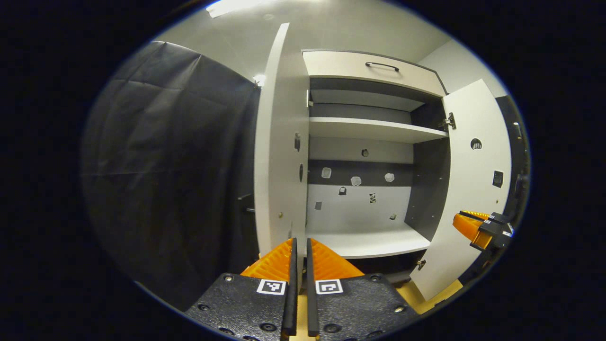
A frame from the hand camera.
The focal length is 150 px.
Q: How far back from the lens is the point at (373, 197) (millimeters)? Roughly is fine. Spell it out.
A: five hundred eighty-three millimetres
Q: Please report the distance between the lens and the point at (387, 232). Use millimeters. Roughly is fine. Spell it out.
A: five hundred twenty-one millimetres
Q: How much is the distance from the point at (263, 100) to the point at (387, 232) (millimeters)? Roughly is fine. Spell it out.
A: six hundred seventy-one millimetres
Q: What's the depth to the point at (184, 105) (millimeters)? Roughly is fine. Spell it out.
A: three hundred seventy-six millimetres
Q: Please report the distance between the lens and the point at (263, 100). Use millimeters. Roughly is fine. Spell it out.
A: one hundred seventeen millimetres
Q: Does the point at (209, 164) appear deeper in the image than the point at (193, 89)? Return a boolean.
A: true
